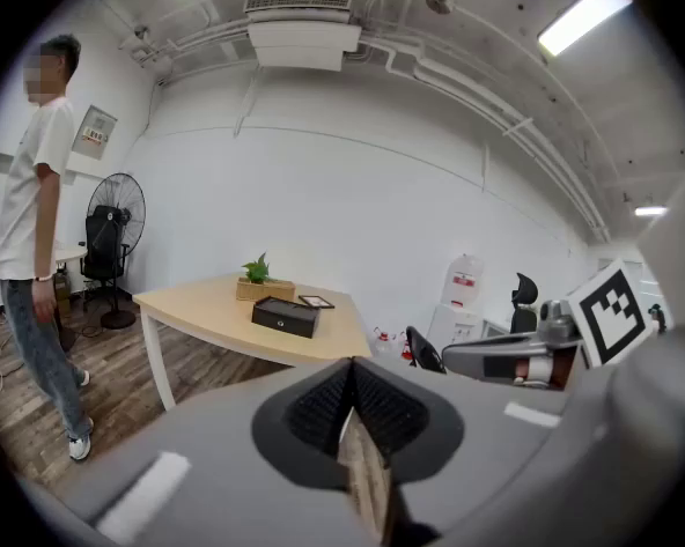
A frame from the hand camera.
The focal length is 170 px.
Input: Going by depth from the camera, is the point at <383, 133> the nearer one relative to the point at <406, 354>? (yes/no)
Output: no
Input: If you measured straight from the point at <322, 229> to the point at <406, 354> with a ruler, what would you get?
Output: 1.17 metres
Input: Distance of the point at <205, 217> from the lens?
Output: 1.37 metres
